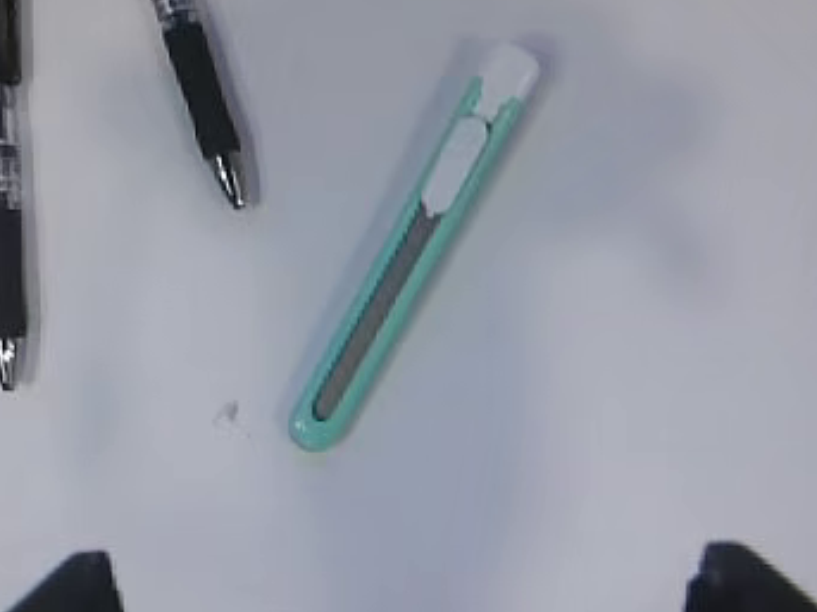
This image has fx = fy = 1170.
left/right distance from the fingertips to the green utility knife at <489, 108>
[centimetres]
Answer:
Probably 3.0 centimetres to the right.
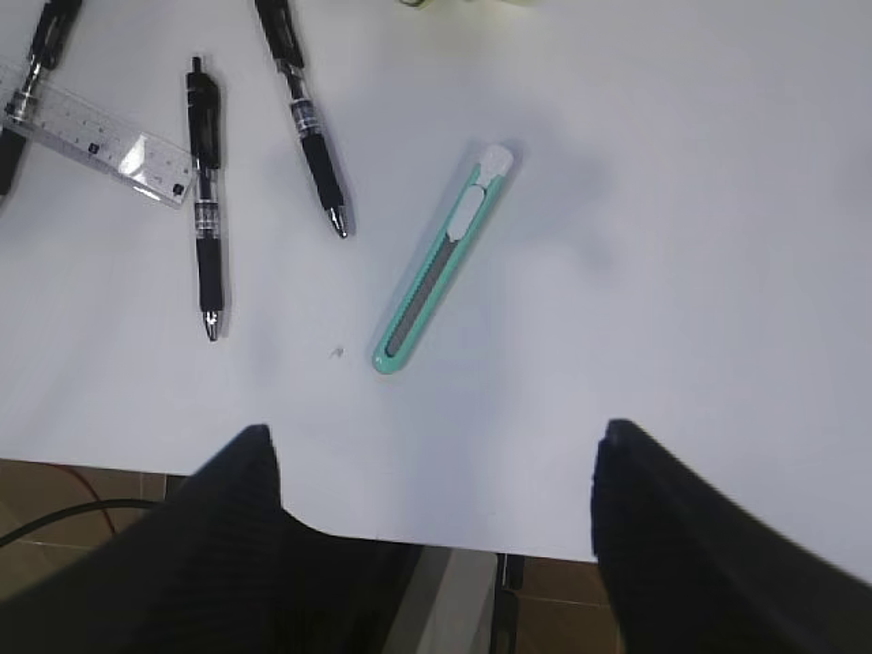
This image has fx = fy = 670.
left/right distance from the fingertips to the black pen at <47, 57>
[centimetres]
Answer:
Probably 20.2 centimetres to the left.
